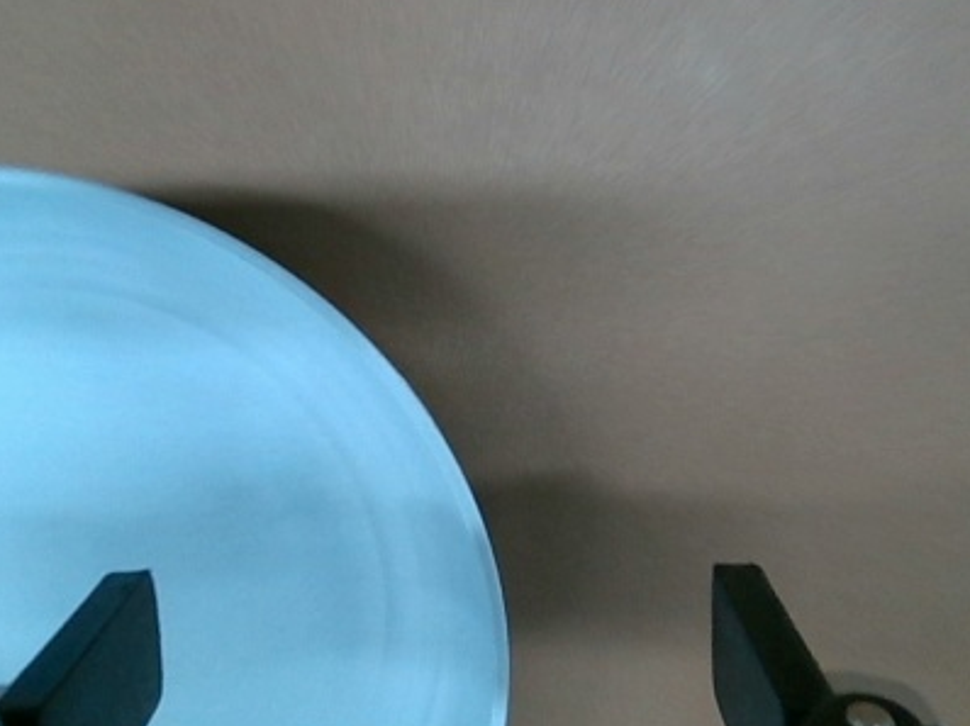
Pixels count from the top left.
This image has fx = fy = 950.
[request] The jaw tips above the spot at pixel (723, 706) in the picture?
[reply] yes
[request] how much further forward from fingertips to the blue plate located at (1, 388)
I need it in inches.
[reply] 1.7 in
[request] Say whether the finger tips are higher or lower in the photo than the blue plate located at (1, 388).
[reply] lower
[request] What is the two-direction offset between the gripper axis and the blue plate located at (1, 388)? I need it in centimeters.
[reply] 9.6 cm left; 2.4 cm up
